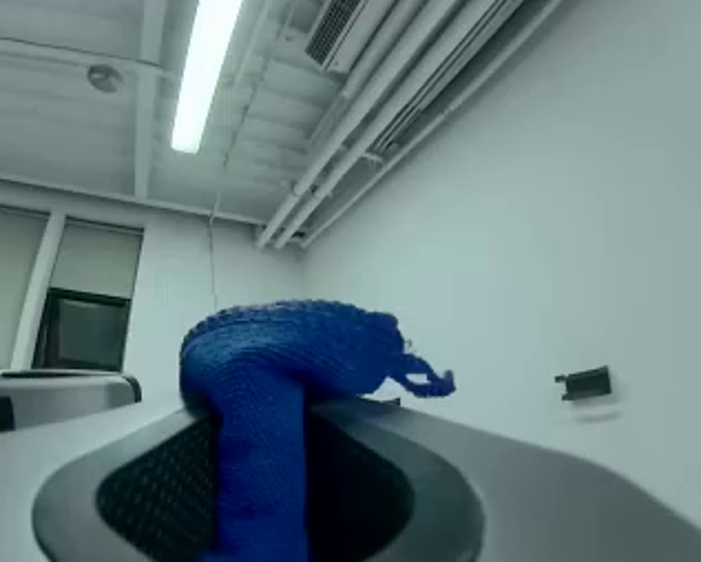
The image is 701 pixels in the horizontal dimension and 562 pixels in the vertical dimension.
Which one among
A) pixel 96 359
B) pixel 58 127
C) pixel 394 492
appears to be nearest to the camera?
pixel 394 492

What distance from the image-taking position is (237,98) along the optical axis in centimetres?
181.2

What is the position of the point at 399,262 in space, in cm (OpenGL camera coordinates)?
(30.1, 11.3, -209.1)

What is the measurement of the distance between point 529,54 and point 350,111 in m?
0.942

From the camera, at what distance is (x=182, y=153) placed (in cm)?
216.6

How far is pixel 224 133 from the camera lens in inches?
81.68

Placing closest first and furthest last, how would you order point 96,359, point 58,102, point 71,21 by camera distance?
point 71,21 < point 58,102 < point 96,359

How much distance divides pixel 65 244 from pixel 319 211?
2313mm

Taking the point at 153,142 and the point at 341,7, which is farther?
the point at 153,142

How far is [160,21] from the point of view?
107.2cm

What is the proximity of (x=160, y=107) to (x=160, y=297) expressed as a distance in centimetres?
147.2

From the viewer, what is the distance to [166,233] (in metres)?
2.561

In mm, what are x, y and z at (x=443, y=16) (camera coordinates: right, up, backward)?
(484, 1161, -1246)

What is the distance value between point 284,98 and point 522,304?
5.771ft

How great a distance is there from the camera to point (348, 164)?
2063mm

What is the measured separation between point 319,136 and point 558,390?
195.8 cm

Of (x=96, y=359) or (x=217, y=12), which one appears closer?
(x=217, y=12)

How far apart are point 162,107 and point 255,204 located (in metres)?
1.328

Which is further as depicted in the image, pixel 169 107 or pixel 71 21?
pixel 169 107

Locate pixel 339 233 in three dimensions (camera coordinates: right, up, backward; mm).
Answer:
(-85, 387, -2726)

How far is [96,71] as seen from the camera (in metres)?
1.052

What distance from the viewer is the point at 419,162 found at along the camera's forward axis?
1978 millimetres

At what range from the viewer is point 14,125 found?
1.458 meters
